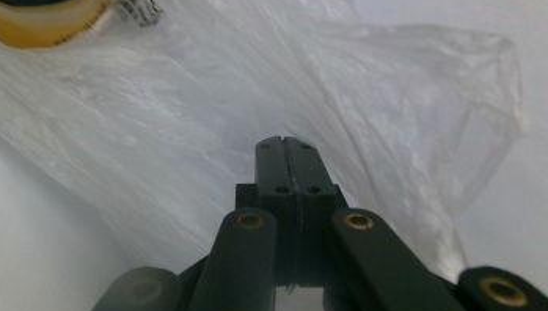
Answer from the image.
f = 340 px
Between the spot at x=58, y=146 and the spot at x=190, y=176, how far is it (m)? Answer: The distance is about 0.053m.
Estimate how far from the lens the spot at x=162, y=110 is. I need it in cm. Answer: Estimated at 14.9cm.
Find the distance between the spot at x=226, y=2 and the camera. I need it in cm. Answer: 16.5cm.
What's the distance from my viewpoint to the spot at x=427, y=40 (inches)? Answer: It's about 7.2in away.
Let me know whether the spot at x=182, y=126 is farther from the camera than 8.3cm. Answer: yes
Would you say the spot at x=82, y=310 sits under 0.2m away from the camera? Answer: yes
